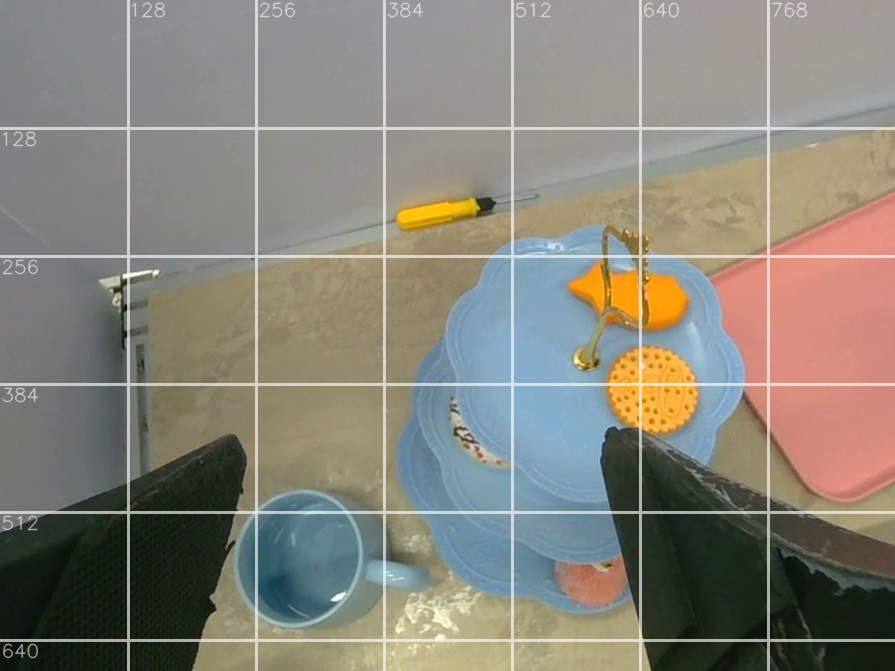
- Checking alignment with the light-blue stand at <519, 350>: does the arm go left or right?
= right
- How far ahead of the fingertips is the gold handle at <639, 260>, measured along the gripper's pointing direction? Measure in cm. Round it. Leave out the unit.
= 9
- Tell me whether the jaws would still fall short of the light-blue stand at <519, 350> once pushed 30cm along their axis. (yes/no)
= No
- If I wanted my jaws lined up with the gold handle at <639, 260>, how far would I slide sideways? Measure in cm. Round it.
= 7 right
